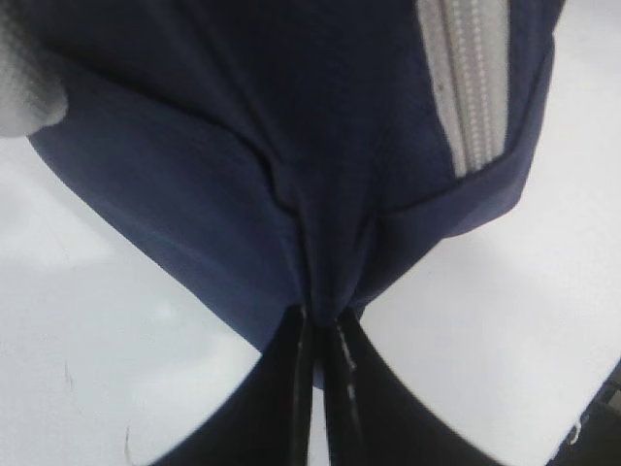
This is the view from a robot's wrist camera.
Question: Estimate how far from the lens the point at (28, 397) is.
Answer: approx. 25.0 cm

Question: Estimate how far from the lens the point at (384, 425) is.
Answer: approx. 7.0 cm

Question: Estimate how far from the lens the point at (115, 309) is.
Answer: approx. 26.1 cm

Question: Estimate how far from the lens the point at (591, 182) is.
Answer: approx. 26.7 cm

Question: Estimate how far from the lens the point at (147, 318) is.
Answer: approx. 25.8 cm

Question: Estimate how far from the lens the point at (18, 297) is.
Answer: approx. 26.5 cm

